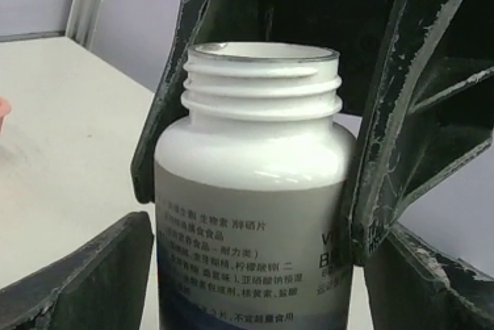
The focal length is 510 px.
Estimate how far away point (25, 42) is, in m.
0.77
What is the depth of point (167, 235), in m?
0.12
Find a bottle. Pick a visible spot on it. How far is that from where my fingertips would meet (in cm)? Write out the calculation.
Where the fingertips would meet: pixel (254, 222), depth ≈ 14.9 cm
Bottle: pixel (252, 168), depth ≈ 10.2 cm
Forward = object depth − fingertip depth = 10.2 − 14.9 = -4.7 cm
Right of the fingertips ≈ 0.0 cm
Down from the fingertips ≈ -1.7 cm
Distance = √(forward² + right² + down²) = √((-4.7)² + 0.0² + (-1.7)²) = 5.0 cm
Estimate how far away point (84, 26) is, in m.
0.89
